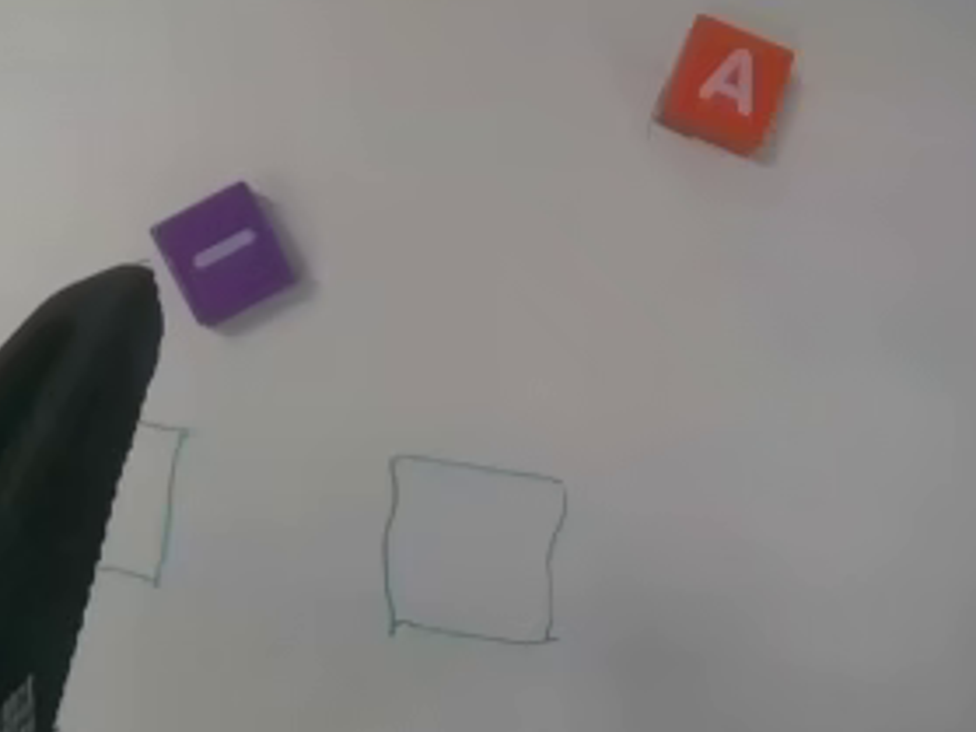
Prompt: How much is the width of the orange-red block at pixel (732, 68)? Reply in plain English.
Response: Side to side, the width of the orange-red block at pixel (732, 68) is about 0.031 metres.

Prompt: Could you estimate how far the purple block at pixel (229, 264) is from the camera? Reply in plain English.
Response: The camera sees the purple block at pixel (229, 264) at a depth of 0.310 metres.

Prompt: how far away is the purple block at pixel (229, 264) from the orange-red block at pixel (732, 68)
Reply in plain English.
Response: The real-world distance between the orange-red block at pixel (732, 68) and the purple block at pixel (229, 264) is approximately 0.151 metres.

